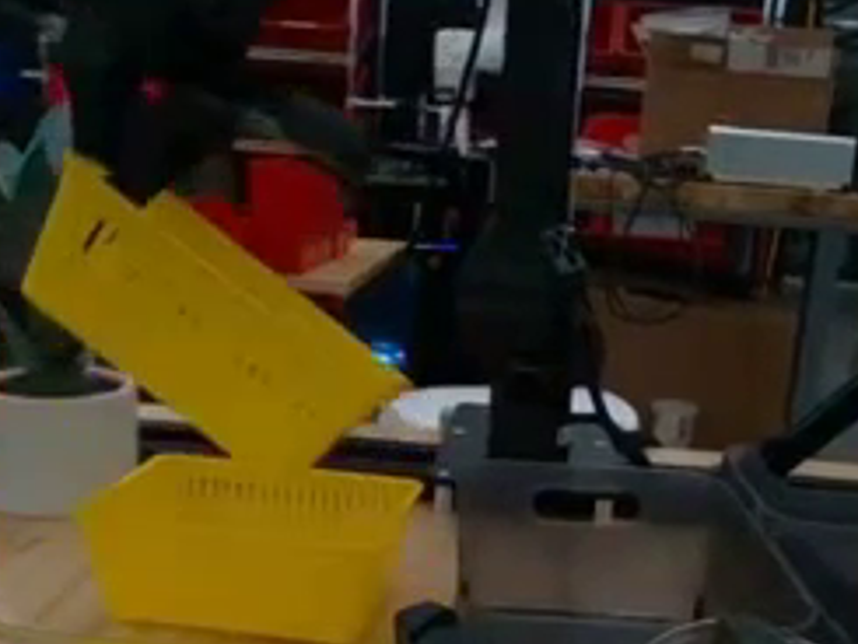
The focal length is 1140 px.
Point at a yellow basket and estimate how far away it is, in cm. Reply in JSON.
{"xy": [250, 551], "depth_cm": 53.2}
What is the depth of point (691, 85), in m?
2.643
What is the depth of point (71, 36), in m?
0.433
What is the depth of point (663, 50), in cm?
261.6
